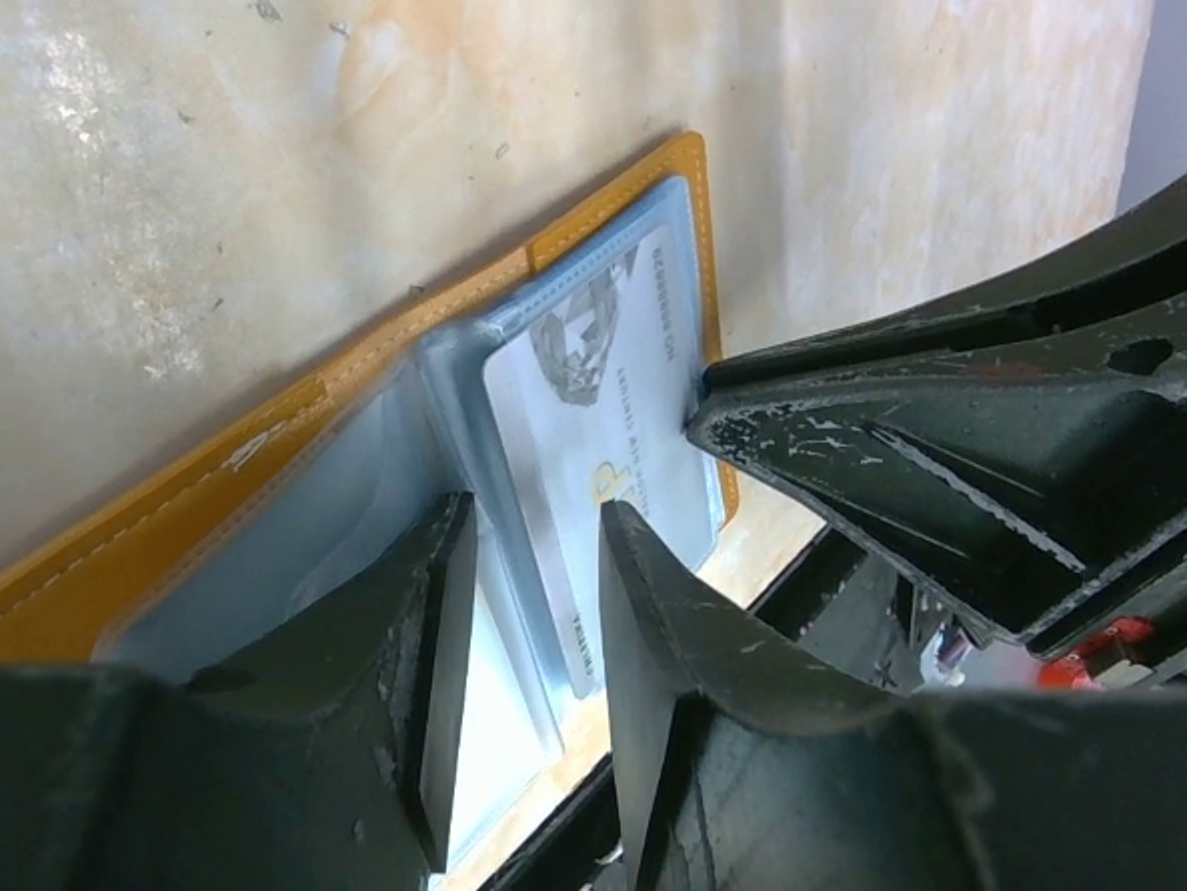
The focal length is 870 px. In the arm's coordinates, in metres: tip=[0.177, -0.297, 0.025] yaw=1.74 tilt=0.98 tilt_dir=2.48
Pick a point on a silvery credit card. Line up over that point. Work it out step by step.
Silvery credit card: pixel (593, 375)
Where the gripper would land: (510, 516)
Gap right in the picture ≈ 0.020 m
Gap up in the picture ≈ 0.023 m
Picture right, in the arm's axes = (cos(yaw), sin(yaw)) = (cos(1.74), sin(1.74)) = (-0.168, 0.986)
Picture up, in the arm's axes = (-sin(yaw), cos(yaw)) = (-0.986, -0.168)
Move = gap right × picture right + gap up × picture up = 0.020 × (-0.168, 0.986) + 0.023 × (-0.986, -0.168) = (-0.026, 0.016) m
Target = tip + move = (0.177, -0.297) + (-0.026, 0.016) = (0.151, -0.281) m
Length of the move = √((-0.026)² + 0.016²) = 0.031 m
Lined up already (within 0.02 m)? 0.031 ≥ 0.02, so no
